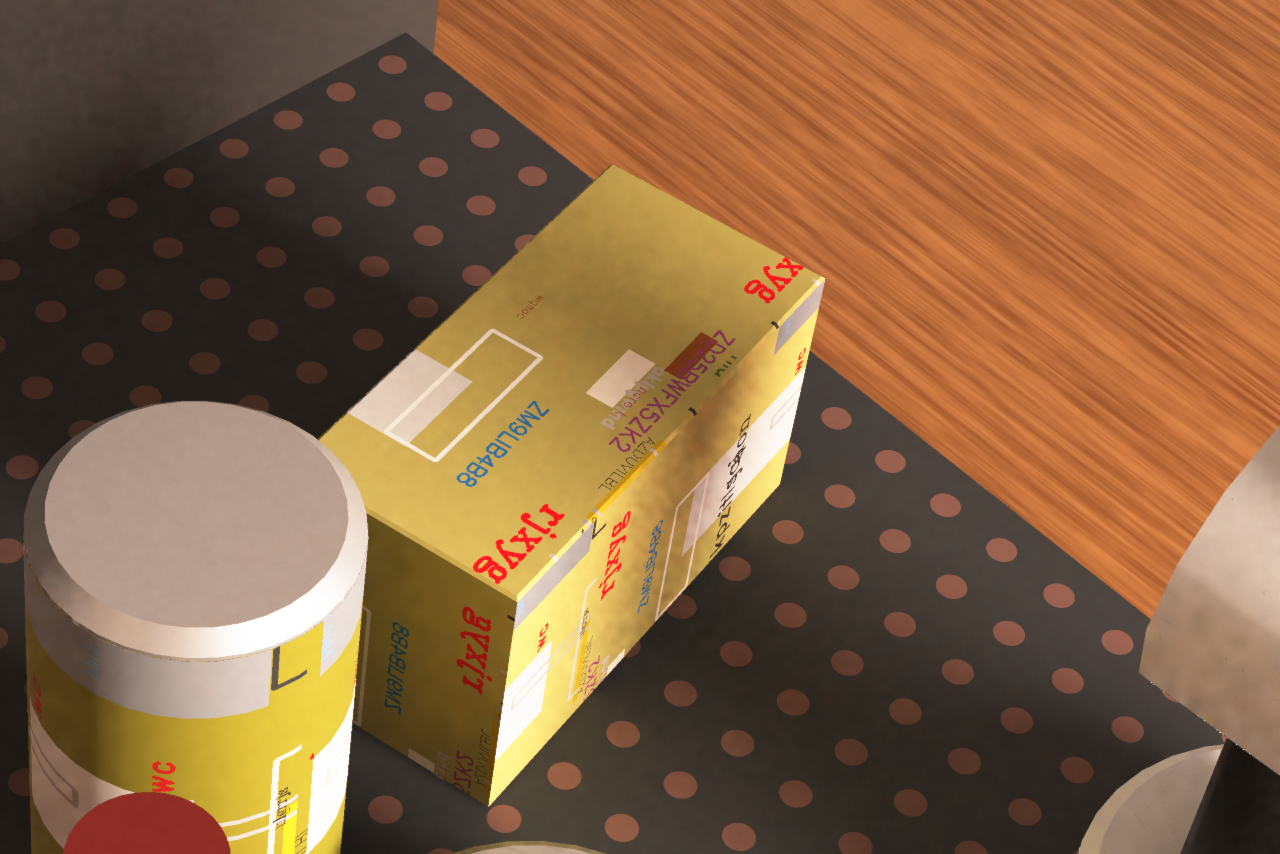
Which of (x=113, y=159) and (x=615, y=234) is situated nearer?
(x=615, y=234)

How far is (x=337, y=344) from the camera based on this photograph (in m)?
0.843

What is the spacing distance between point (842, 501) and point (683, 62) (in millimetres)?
1244

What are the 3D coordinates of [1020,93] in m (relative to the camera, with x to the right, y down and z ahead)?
(0.236, -0.207, 2.065)

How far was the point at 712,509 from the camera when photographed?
0.788m

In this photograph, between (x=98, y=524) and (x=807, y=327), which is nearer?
(x=98, y=524)

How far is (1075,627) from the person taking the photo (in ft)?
2.650

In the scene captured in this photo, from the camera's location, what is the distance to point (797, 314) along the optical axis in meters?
0.770

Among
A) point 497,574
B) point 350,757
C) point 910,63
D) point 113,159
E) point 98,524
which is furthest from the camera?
point 910,63

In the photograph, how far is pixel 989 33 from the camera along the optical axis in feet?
6.895

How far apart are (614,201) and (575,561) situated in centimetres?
10.6

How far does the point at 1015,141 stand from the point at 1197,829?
1366 millimetres

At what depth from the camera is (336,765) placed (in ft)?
2.221

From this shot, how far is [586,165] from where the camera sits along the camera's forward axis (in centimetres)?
197.3

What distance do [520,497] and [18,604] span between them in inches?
5.31

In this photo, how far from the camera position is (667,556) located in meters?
0.775

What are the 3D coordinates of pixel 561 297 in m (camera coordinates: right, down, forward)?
(-0.018, -0.030, 0.760)

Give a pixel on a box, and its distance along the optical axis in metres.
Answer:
(564,469), 0.723 metres
